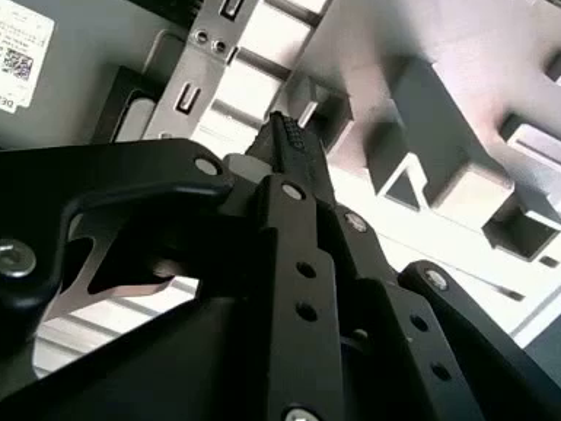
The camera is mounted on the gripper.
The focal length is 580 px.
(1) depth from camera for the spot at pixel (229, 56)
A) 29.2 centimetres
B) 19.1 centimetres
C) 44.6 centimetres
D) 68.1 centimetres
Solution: B) 19.1 centimetres
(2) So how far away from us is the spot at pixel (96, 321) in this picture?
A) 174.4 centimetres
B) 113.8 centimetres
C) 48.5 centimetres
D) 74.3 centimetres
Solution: C) 48.5 centimetres
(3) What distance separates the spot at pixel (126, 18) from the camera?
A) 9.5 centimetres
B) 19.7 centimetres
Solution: B) 19.7 centimetres
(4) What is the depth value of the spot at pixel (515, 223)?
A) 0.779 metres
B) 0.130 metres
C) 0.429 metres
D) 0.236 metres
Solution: C) 0.429 metres
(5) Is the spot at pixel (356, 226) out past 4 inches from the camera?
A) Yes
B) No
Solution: A) Yes
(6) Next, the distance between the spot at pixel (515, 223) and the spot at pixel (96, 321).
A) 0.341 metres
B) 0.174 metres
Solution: A) 0.341 metres
